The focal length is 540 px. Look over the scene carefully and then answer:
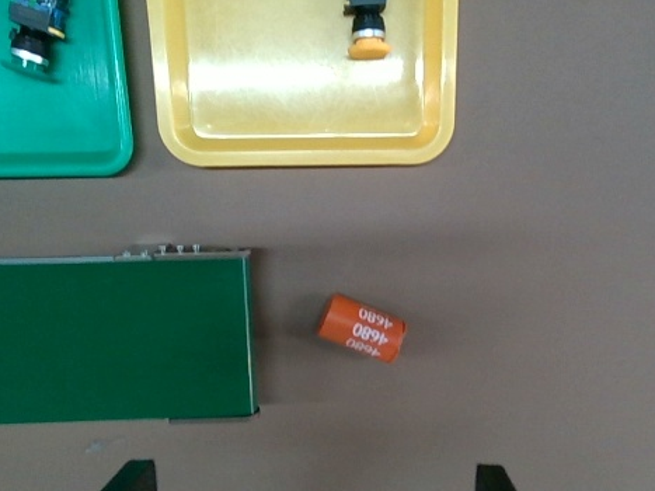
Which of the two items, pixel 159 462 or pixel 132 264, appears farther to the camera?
pixel 159 462

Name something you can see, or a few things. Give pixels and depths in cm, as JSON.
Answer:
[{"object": "orange cylinder", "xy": [362, 327], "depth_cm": 51.6}]

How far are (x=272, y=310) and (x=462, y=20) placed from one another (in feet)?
1.085

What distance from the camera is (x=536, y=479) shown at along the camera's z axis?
594mm

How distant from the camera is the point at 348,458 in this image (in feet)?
1.922

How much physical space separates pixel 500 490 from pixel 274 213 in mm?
432

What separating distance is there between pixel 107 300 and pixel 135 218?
0.310 feet

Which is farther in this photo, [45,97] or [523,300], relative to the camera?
[523,300]

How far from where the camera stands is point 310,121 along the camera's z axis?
1.706ft

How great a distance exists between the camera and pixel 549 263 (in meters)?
0.548

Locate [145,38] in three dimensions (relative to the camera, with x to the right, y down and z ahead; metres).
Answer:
(-0.163, -0.185, 0.506)

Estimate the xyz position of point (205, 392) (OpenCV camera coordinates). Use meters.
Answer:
(-0.111, 0.135, 0.496)

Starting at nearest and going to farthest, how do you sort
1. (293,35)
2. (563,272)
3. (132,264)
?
(132,264)
(293,35)
(563,272)

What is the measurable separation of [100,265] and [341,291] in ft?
0.737

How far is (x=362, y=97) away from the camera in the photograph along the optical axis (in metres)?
0.516

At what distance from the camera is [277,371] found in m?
0.566

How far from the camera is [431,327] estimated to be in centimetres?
55.9

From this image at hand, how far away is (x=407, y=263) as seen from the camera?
54.7 centimetres
